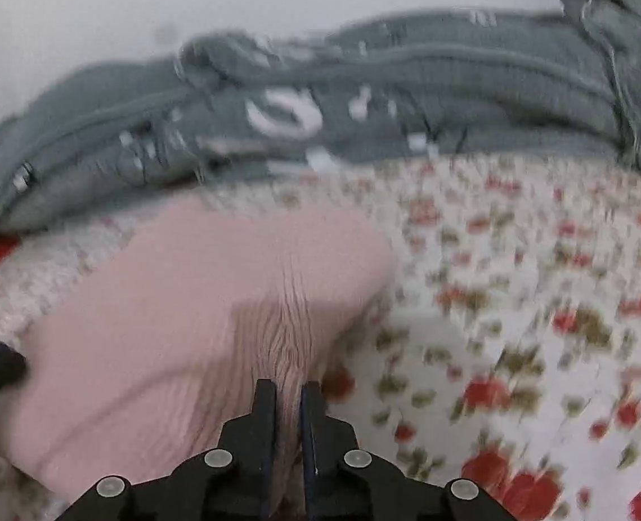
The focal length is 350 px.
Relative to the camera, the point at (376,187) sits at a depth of three hundred fifty-nine millimetres.
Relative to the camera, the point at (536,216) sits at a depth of two hundred fifty millimetres.
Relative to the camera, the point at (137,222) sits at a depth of four hundred fifty-three millimetres.
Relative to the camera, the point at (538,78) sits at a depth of three hundred eight millimetres.
